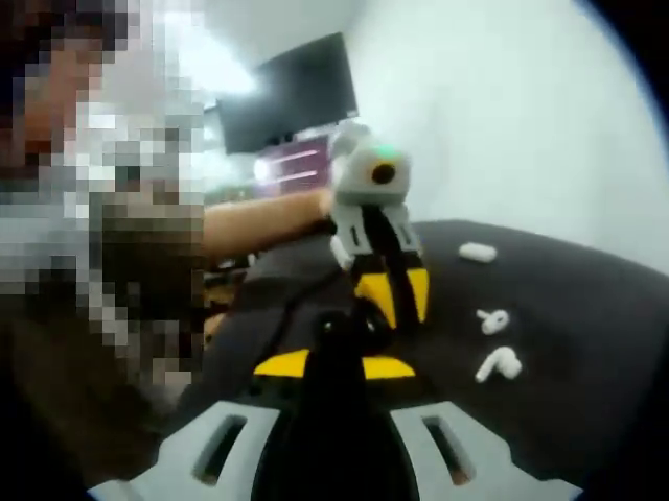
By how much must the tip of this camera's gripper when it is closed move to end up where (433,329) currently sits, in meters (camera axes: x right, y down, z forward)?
(0.066, 0.006, 0.027)

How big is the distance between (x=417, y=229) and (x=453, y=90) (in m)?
0.533

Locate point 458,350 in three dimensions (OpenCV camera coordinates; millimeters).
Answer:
(85, 67, 124)

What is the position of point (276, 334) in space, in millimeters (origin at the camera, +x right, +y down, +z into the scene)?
(-50, 71, 177)

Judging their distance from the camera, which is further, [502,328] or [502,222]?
[502,222]

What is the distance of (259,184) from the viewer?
0.892 meters

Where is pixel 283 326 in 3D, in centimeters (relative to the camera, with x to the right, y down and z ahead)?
(-4.6, 6.7, 19.0)

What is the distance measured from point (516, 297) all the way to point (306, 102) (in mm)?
817

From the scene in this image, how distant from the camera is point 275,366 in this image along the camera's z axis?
9.1cm

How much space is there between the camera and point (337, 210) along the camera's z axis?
0.697 feet

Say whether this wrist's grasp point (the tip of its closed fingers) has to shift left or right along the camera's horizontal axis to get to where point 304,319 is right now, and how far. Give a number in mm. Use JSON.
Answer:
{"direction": "left", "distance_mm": 39}

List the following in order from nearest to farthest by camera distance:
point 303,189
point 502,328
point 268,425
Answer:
point 268,425
point 502,328
point 303,189

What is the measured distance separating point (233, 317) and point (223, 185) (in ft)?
7.840

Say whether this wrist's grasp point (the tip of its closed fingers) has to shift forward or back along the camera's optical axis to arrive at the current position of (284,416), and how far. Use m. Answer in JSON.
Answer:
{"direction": "back", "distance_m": 0.068}

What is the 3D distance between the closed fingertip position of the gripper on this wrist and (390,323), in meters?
0.043

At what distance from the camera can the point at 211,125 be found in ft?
6.056

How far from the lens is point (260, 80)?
2.258 ft

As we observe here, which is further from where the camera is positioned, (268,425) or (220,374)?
(220,374)

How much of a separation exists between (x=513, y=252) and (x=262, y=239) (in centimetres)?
41.6

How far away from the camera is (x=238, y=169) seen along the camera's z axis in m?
2.114

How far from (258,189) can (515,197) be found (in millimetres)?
959

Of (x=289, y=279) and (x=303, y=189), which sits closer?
(x=289, y=279)

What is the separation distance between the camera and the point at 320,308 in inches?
8.53

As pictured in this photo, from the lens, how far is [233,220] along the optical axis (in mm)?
257

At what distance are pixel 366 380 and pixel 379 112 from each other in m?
1.360

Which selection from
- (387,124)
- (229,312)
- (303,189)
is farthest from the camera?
(387,124)

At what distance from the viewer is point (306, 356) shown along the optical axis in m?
0.101
